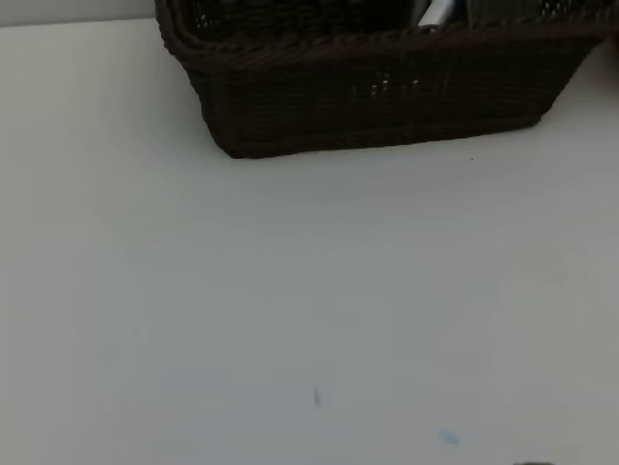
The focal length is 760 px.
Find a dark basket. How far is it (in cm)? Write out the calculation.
Location: (288, 78)
Edge pixels: (190, 78), (569, 78)
Span in the image = 569 - 190 = 379 px
True span ~ 25.1 cm
Depth = focal length * true span / span in the image = 760 * 25.1 / 379 = 50.3 cm
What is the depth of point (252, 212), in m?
0.51
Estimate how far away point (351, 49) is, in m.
0.45
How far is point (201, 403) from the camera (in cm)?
42.3
